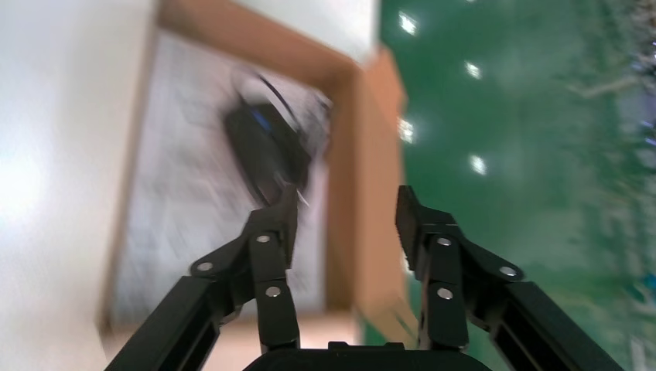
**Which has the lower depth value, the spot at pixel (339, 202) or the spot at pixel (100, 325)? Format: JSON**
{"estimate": "spot at pixel (100, 325)"}

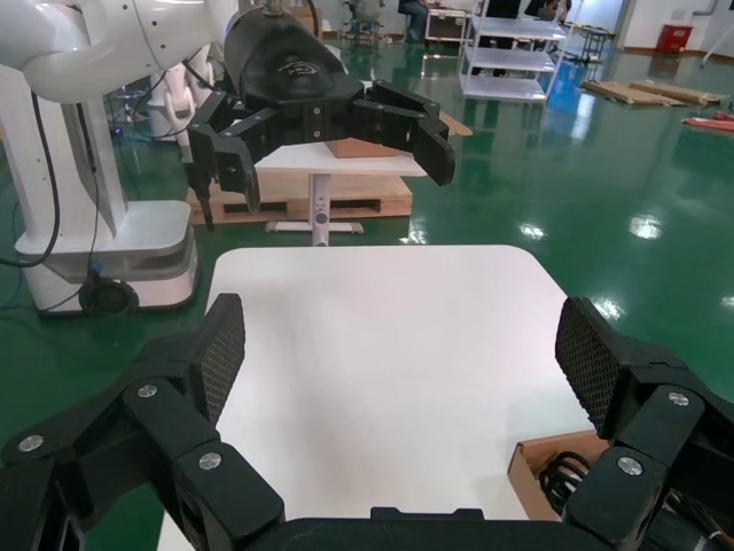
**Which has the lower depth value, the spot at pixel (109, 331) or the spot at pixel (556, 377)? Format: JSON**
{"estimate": "spot at pixel (556, 377)"}

